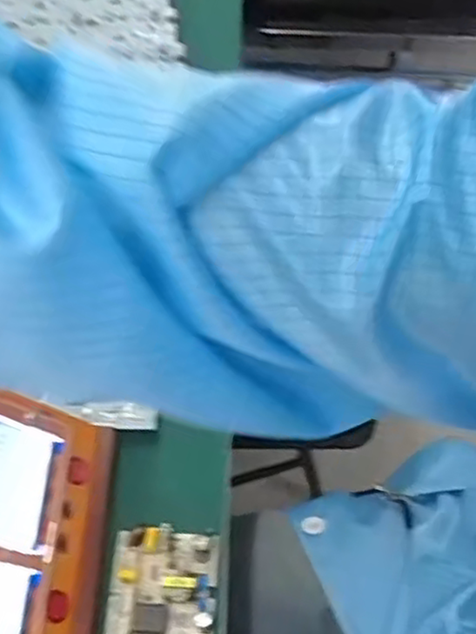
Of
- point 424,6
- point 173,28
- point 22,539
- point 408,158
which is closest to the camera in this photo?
point 408,158

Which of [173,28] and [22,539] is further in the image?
[173,28]

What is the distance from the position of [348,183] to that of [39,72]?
0.09 meters

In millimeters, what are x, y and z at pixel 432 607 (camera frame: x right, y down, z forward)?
(134, 199, 477)

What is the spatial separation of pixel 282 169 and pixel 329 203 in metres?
0.02

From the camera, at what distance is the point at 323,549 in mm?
572

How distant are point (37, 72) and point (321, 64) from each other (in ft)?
4.76

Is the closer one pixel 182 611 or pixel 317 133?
pixel 317 133

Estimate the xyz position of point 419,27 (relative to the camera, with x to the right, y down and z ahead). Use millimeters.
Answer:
(290, -465, 1111)

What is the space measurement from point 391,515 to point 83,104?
0.48 meters

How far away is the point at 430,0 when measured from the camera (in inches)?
42.35

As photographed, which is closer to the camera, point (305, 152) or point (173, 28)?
point (305, 152)

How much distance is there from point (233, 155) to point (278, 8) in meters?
1.05

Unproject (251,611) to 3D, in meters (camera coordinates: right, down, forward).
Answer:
(0.010, 0.230, 0.546)

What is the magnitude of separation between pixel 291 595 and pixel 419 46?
94.0 centimetres

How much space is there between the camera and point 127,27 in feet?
2.27

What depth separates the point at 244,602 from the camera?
0.55m

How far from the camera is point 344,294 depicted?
20.5cm

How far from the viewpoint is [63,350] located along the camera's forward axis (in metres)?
0.21

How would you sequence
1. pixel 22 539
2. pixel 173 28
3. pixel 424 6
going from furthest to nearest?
pixel 424 6
pixel 173 28
pixel 22 539

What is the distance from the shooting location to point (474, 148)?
0.620 ft

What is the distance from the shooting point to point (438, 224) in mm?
188

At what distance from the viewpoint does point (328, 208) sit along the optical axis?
19.9 cm
